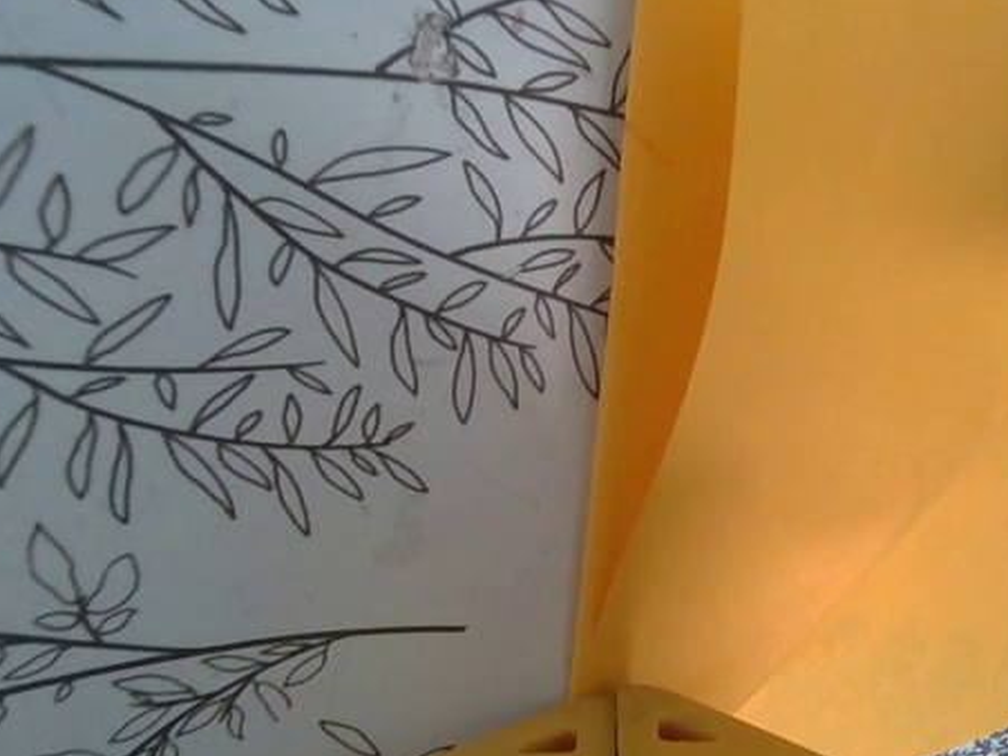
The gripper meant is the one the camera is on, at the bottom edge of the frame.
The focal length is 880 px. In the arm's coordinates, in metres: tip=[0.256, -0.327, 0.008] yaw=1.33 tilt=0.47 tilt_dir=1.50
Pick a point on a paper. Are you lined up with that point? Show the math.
Paper: pixel (948, 361)
Where the gripper would land: (611, 729)
Offset right in the picture ≈ 0.042 m
Offset up in the picture ≈ 0.035 m
Picture right, in the arm's axes = (cos(yaw), sin(yaw)) = (cos(1.33), sin(1.33)) = (0.238, 0.971)
Picture up, in the arm's axes = (-sin(yaw), cos(yaw)) = (-0.971, 0.238)
Move = offset right · picture right + offset up · picture up = 0.042 · (0.238, 0.971) + 0.035 · (-0.971, 0.238) = (-0.024, 0.049) m
Target = tip + move = (0.256, -0.327) + (-0.024, 0.049) = (0.232, -0.278) m
Distance to move = √((-0.024)² + 0.049²) = 0.055 m
Lined up (within 0.02 m)? 0.055 ≥ 0.02, so no
